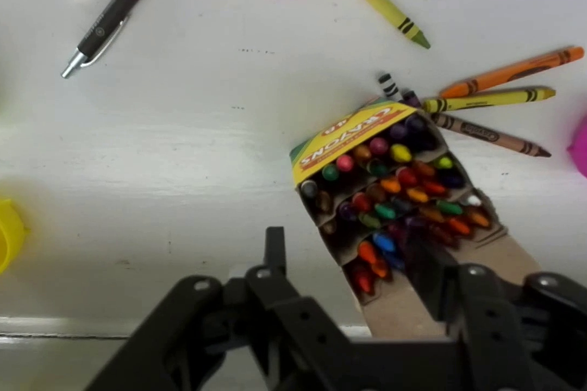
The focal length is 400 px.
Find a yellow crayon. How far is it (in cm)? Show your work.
Pixel: (531, 94)
Endpoints: (423, 106), (555, 92)
Size in pixels = √((555 − 423)² + (106 − 92)²) = 133 px
Real size ≈ 8.8 cm
Depth = focal length × real size / size in pixels = 400 × 8.8 / 133 = 26.5 cm
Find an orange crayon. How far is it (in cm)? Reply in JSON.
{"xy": [539, 64], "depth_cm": 26.1}
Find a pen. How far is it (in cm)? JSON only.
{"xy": [109, 23], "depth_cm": 25.4}
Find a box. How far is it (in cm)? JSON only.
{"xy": [394, 311], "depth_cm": 18.2}
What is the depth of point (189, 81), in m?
0.27
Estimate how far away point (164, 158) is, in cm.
29.1
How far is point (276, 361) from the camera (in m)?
0.10
